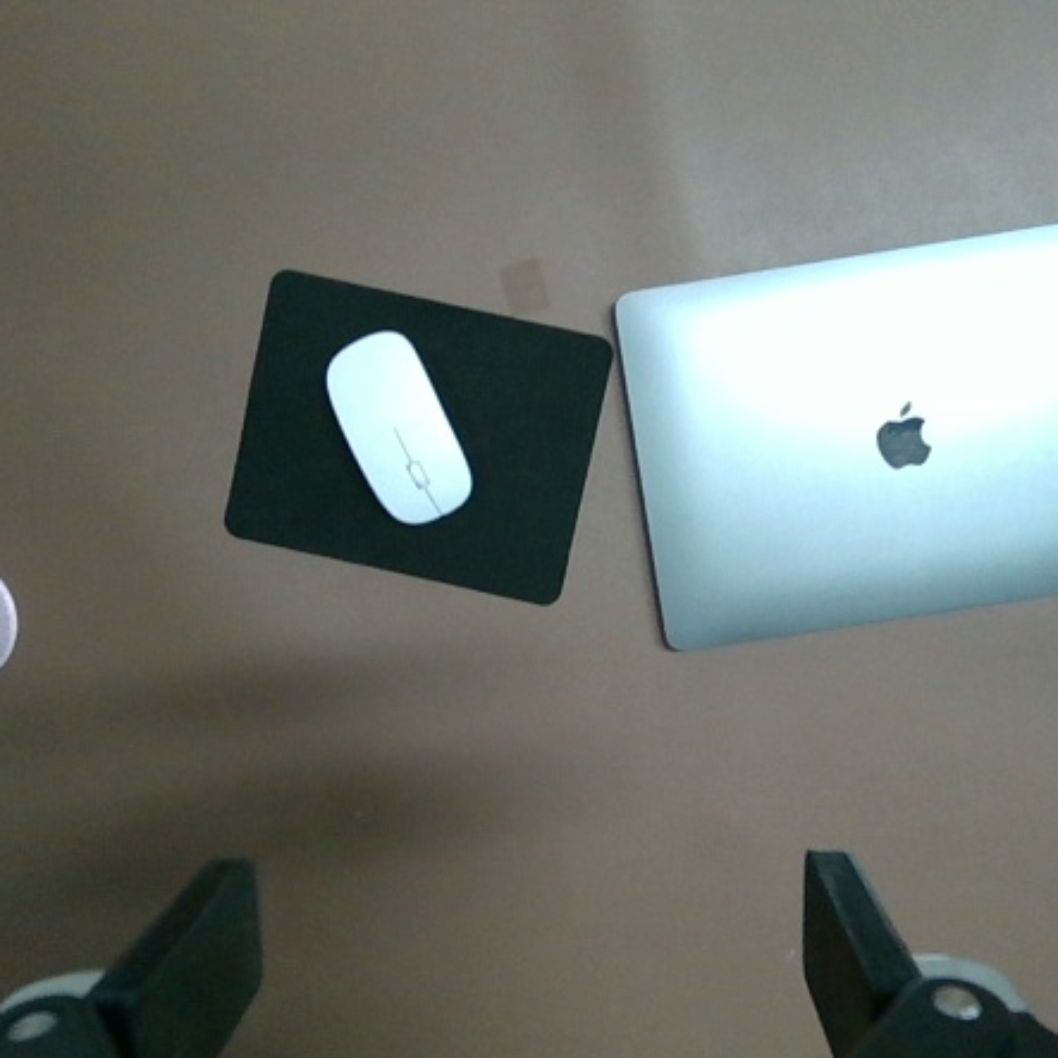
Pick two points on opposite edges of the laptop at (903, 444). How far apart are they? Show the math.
True size ~ 20.9 cm
Edge pixels: (874, 255), (930, 611)
Apparent size = sqrt((930 - 874)**2 + (611 - 255)**2) = 360 px
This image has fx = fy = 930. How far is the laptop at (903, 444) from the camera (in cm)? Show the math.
Depth = focal length * true size / apparent size = 930 * 20.9 / 360 = 54.0 cm
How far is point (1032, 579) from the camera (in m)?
0.54
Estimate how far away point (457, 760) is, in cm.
56.1
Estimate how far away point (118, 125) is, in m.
0.54
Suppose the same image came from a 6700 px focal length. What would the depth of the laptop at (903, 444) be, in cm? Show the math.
Depth = focal length * true size / apparent size = 6700 * 20.9 / 360 = 389.0 cm
